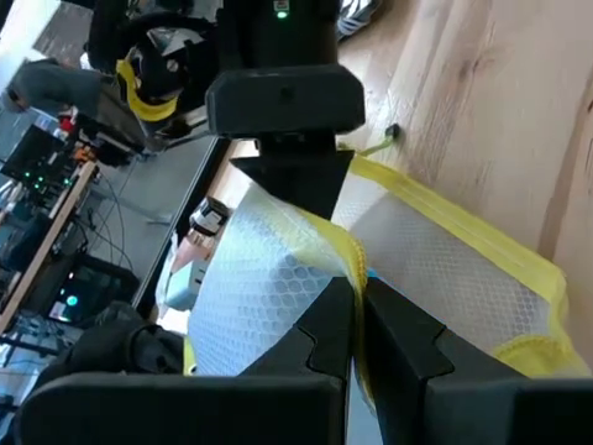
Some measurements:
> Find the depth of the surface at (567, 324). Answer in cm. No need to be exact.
18
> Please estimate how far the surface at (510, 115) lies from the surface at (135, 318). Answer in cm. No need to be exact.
47
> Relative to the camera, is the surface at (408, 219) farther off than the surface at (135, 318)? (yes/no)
no
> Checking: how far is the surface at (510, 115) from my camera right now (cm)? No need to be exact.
25
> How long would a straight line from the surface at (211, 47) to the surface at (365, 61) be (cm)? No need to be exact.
27
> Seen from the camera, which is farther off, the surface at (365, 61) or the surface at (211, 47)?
surface at (365, 61)
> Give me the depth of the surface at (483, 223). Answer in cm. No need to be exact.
23
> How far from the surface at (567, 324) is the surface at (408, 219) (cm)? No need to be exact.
12
